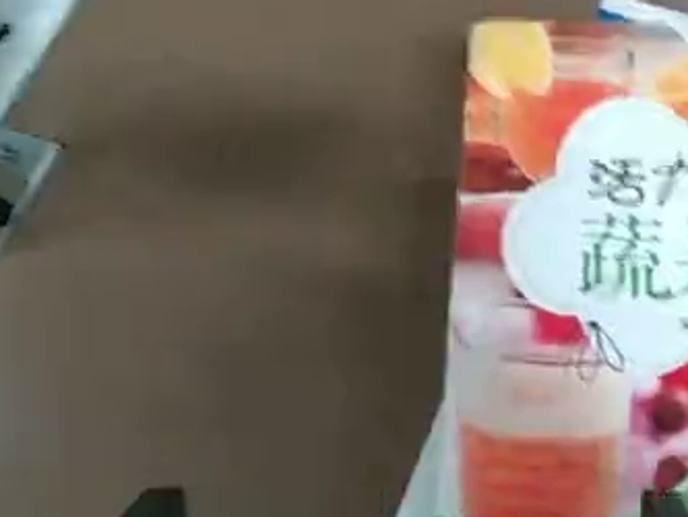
Weighing the spot at [651, 189] against the spot at [246, 110] for camera distance, the nearer is the spot at [651, 189].
The spot at [197, 164] is at a depth of 37.1 cm.
The spot at [96, 183] lies at roughly 37.6 cm from the camera.
The estimated distance from the spot at [197, 164] to the spot at [651, 189] is 20.0 cm.
The distance of the spot at [292, 149] from the spot at [298, 325] is about 8.3 cm.
The spot at [236, 197] has a depth from the camera of 36.1 cm.
